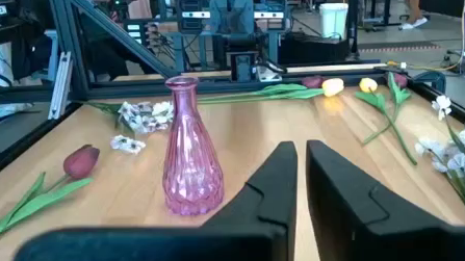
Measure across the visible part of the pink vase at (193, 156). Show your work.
Actual size ≈ 15.0 cm
Edges: (193, 78), (193, 214)
Size in the image = 214 - 78 = 136 px
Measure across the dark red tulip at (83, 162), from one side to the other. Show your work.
Actual size ≈ 3.4 cm
Edges: (72, 151), (91, 170)
Size in the image = √((91 - 72)² + (170 - 151)²) = 27 px
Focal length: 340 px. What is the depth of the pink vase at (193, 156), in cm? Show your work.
Depth = focal length · actual size / size in the image = 340 · 15.0 / 136 = 37.5 cm
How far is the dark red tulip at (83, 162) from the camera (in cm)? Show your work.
Depth = focal length · actual size / size in the image = 340 · 3.4 / 27 = 42.8 cm
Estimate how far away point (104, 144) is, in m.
0.530
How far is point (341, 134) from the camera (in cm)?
53.4
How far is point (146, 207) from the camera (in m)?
0.382
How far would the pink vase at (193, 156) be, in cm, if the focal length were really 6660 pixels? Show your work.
Depth = focal length · actual size / size in the image = 6660 · 15.0 / 136 = 734.6 cm
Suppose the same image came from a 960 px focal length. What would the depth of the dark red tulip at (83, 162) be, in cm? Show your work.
Depth = focal length · actual size / size in the image = 960 · 3.4 / 27 = 120.9 cm
